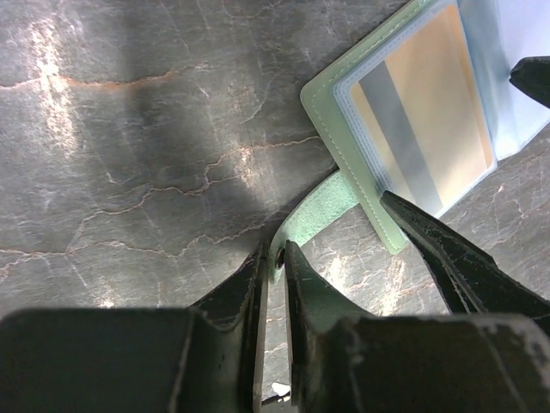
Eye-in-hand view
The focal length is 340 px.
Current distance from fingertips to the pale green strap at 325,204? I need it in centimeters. 3.1
